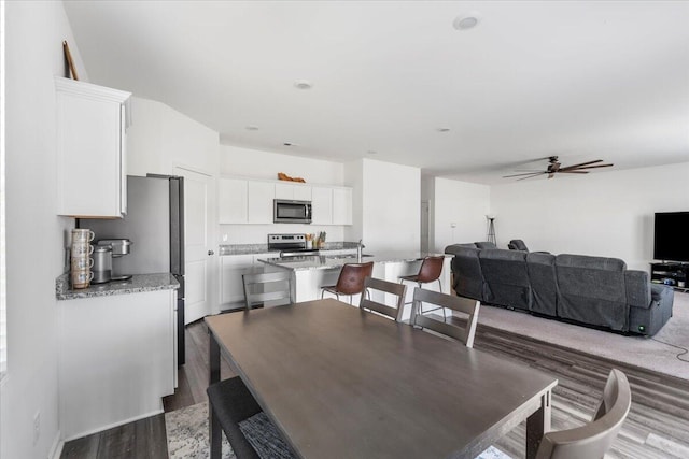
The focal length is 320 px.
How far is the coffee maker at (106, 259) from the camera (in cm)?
229.1
